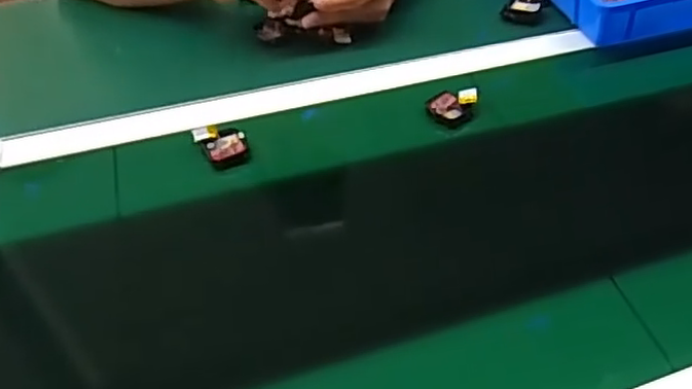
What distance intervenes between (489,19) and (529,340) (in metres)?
0.471

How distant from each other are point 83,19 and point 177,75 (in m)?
0.153

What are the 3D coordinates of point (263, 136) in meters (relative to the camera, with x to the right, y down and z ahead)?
(-0.077, -0.057, 0.676)

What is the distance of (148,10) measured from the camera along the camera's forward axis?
34.41 inches

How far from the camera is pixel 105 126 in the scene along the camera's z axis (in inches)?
28.28

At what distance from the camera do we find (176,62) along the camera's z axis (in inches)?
31.68

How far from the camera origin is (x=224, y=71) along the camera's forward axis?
0.787 metres

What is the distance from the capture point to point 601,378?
0.436 m

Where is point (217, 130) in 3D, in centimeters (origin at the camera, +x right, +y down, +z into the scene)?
(-11.9, -6.2, 67.1)

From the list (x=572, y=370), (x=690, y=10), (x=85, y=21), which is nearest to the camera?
(x=572, y=370)

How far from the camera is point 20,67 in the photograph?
78.8 cm

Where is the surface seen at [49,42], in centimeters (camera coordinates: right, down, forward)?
(-32.6, -17.2, 81.7)

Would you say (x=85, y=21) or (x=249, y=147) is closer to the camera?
(x=249, y=147)

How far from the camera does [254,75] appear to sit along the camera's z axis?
778 millimetres

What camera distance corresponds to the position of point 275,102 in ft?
2.353

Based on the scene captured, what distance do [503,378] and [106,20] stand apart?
657 mm

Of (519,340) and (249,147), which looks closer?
(519,340)

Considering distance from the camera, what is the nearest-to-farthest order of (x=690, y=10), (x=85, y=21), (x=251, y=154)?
1. (x=251, y=154)
2. (x=690, y=10)
3. (x=85, y=21)

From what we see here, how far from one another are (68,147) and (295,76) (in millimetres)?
234

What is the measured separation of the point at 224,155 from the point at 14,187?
196 mm

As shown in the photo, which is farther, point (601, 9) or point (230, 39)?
point (230, 39)

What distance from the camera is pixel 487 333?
451mm

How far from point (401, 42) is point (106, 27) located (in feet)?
1.150
